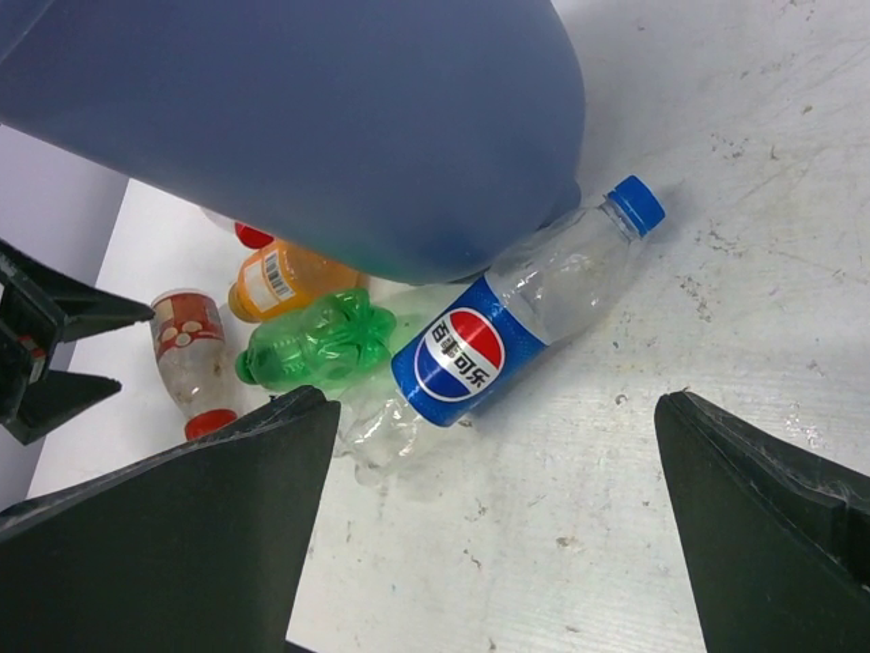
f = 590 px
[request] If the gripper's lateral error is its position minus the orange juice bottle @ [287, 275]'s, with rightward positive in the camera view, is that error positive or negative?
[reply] positive
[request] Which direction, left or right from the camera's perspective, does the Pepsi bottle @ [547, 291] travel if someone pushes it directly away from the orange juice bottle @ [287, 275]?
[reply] right
